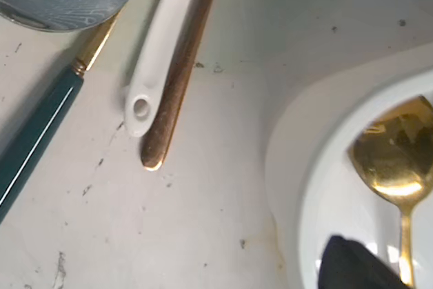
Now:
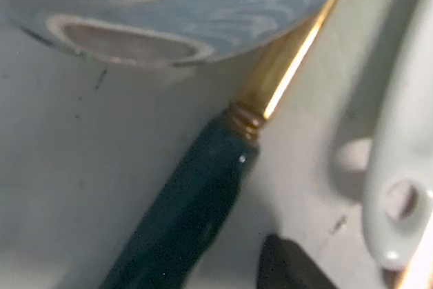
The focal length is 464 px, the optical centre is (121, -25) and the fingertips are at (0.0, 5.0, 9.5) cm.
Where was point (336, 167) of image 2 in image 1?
[120, 96]
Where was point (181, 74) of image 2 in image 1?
[53, 47]
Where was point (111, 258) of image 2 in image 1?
[10, 135]
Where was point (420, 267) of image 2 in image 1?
[152, 144]
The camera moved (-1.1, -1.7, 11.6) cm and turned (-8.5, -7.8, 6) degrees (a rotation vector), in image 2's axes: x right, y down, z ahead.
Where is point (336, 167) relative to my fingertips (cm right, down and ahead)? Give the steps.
Match in image 1: (120, 96)
Lens distortion: small
Without the rotation = (120, 96) rotated by (8.5, 7.8, -6) degrees = (192, 22)
Parallax in y = 22 - 167 = -145 px
Pixels from centre = 22 - (-25) = 47 px
Depth = (focal length × move down - pixels from centre × move ahead) / parallax = (464 × (-1.7) - 47 × 11.6) / (-145) = (-788.8 - 545.2) / (-145) = -1334 / (-145) = 9.2 cm
Right of the camera ≈ 4.3 cm
Down from the camera ≈ 3.5 cm
Offset = (right, down, depth) - fingertips = (4.3, 3.5, 9.2) - (0.0, 5.0, 9.5) = (4.3, -1.5, -0.3) cm
Is that point where the fingertips would close? maybe
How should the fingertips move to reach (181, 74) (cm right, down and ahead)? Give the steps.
Match in image 1: (53, 47)
Lens distortion: small
Without the rotation = (53, 47) rotated by (8.5, 7.8, -6) degrees = (121, -19)
Parallax in y = -19 - 74 = -93 px
Pixels from centre = -19 - (-25) = 6 px
Depth = (focal length × move down - pixels from centre × move ahead) / parallax = (464 × (-1.7) - 6 × 11.6) / (-93) = (-788.8 - 69.6) / (-93) = -858.4 / (-93) = 9.2 cm
Right of the camera = (x - centre x) × depth / focal length = (181 - 121) × 9.2 / 464 = 1.2 cm
Down from the camera = (y - centre y) × depth / focal length = (74 - (-25)) × 9.2 / 464 = 2.0 cm
Offset = (right, down, depth) - fingertips = (1.2, 2.0, 9.2) - (0.0, 5.0, 9.5) = (1.2, -3.0, -0.3) cm
Is that point where the fingertips would close? no
